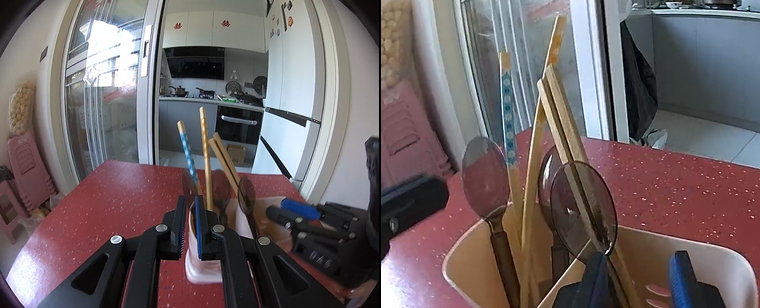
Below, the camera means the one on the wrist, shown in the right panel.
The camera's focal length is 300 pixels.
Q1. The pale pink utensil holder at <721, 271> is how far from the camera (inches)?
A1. About 4.8 in.

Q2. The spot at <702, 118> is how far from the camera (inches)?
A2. About 77.3 in.

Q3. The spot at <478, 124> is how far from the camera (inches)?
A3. About 46.7 in.

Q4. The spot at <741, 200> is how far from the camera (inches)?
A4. About 13.4 in.

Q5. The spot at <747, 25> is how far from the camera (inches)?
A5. About 56.7 in.

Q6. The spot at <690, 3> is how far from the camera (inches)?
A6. About 79.5 in.

